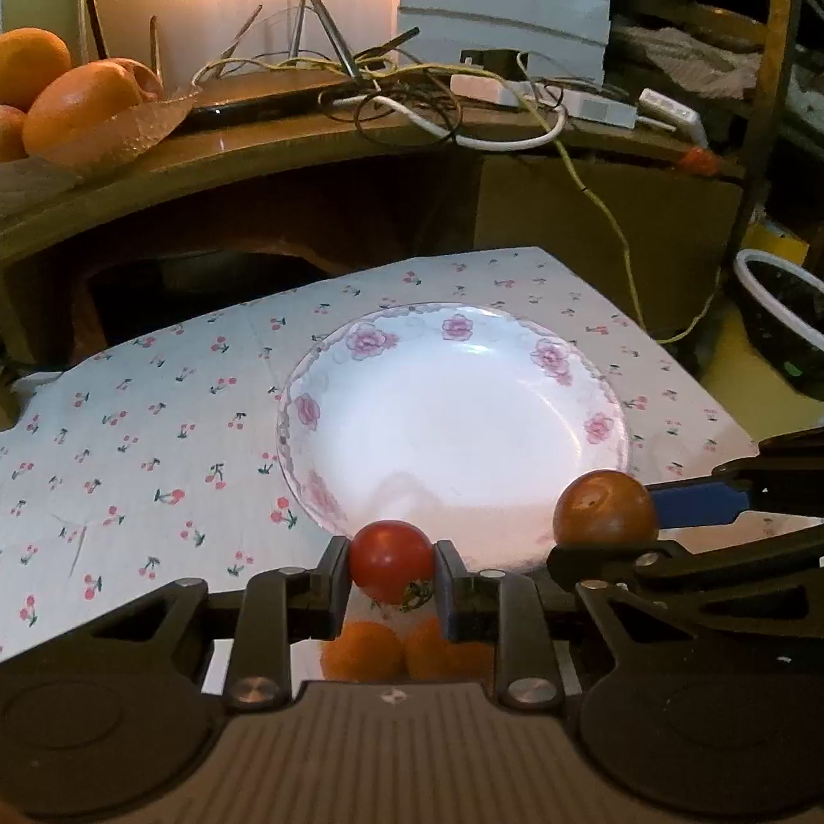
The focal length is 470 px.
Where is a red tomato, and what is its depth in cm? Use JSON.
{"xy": [390, 553], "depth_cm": 14.2}
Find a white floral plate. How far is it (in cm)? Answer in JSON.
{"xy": [450, 419], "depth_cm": 26.5}
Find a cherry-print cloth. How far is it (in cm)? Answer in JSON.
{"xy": [136, 473], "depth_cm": 24.5}
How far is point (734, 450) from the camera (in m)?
0.25
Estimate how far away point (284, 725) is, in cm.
4.9
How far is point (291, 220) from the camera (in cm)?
37.4
